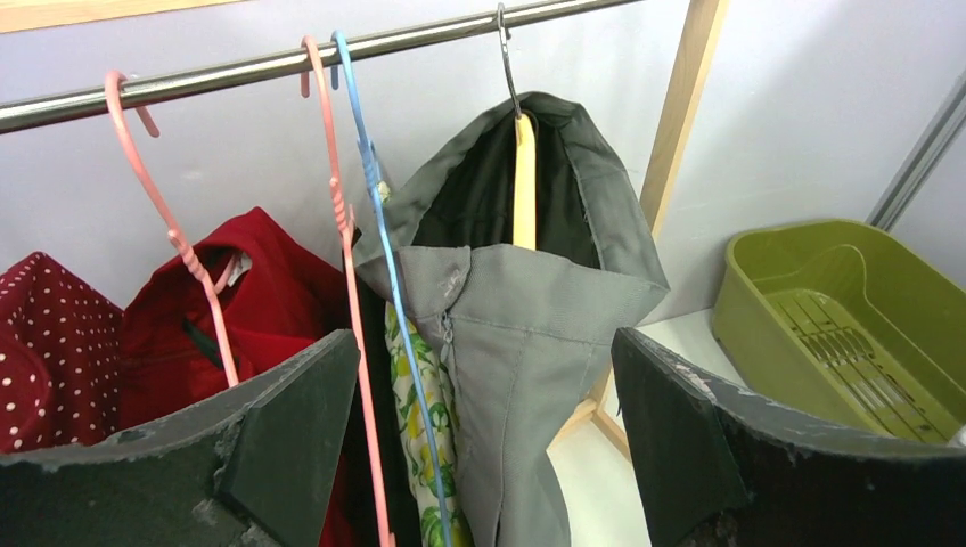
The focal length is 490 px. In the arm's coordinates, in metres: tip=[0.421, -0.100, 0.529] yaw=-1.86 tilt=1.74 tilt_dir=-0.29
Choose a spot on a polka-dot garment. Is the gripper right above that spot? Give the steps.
Polka-dot garment: at (38, 361)
Going straight down, the gripper lands at: (492, 501)
Error right in the image: about -0.237 m
Error up in the image: about 0.063 m
Image right, in the arm's axes = (cos(yaw), sin(yaw)) = (cos(-1.86), sin(-1.86)) = (-0.285, -0.958)
Image up, in the arm's axes = (-sin(yaw), cos(yaw)) = (0.958, -0.285)
Move = error right * image right + error up * image up = -0.237 * (-0.285, -0.958) + 0.063 * (0.958, -0.285) = (0.128, 0.209) m
Goal = tip + move = (0.421, -0.100) + (0.128, 0.209) = (0.549, 0.109) m
Distance to move = sqrt(0.128^2 + 0.209^2) = 0.245 m
Lined up (within 0.02 m)? 0.245 >= 0.02, so no
